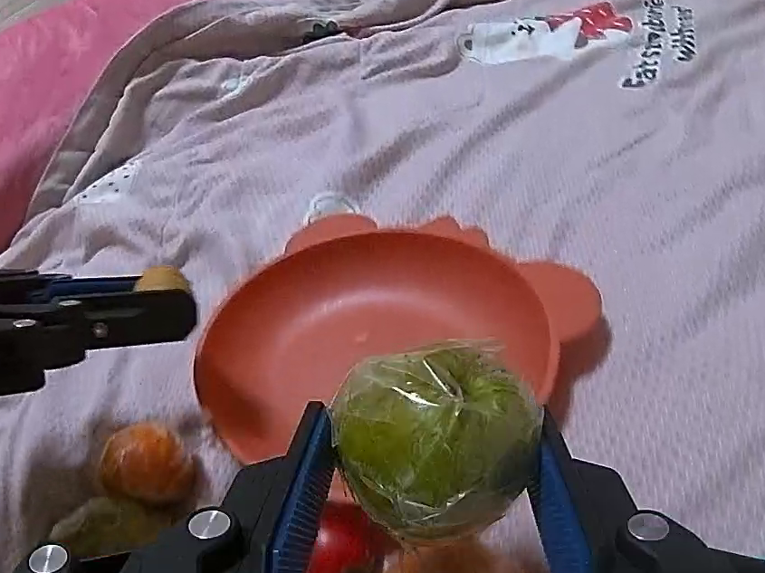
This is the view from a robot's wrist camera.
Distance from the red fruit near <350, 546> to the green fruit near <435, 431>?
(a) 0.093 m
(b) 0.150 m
a

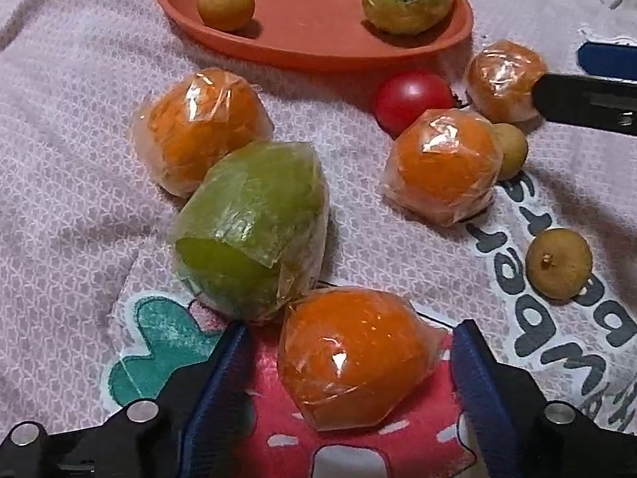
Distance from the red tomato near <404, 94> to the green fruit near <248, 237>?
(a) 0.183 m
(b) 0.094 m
b

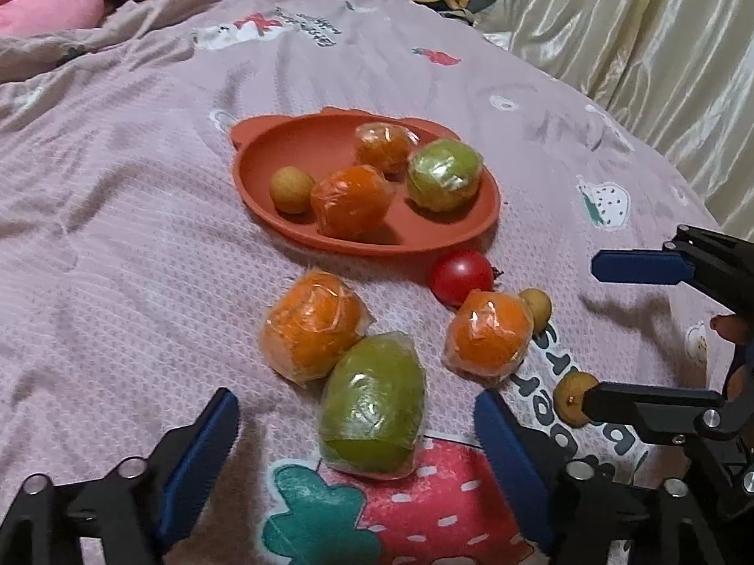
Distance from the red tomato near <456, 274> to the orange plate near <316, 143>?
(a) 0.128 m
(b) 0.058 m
a

